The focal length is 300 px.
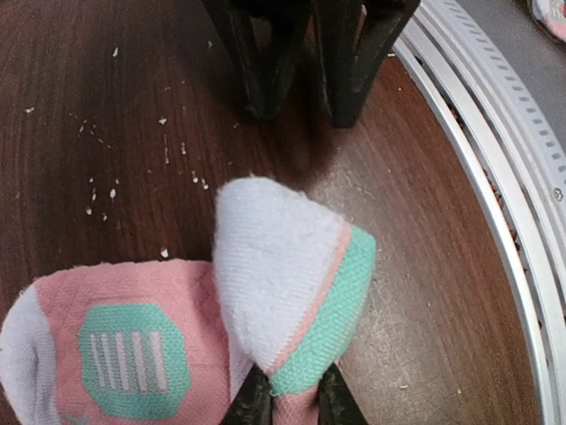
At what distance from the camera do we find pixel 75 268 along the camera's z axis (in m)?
0.10

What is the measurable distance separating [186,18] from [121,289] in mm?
178

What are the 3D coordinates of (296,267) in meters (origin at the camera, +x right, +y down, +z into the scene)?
(0.002, 0.013, 0.080)

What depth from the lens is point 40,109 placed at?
0.13m

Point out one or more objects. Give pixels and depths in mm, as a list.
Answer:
- metal rail [495,177]: 155 mm
- pink sock [133,354]: 94 mm

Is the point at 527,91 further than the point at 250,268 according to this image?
Yes

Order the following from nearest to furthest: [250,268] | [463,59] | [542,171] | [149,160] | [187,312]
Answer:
[250,268], [187,312], [149,160], [542,171], [463,59]

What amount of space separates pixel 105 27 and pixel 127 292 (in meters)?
0.19

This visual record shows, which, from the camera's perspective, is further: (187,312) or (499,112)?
(499,112)

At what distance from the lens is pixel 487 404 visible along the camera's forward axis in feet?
0.38

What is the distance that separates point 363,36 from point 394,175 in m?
0.07

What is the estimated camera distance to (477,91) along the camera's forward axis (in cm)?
17.6

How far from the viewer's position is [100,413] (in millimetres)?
84

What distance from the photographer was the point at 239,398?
69 millimetres

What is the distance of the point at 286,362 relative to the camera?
2.96 inches

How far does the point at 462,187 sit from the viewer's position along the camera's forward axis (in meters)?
0.15

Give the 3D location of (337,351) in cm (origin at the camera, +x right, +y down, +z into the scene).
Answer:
(1.4, 3.8, 8.1)

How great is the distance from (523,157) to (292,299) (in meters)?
0.20
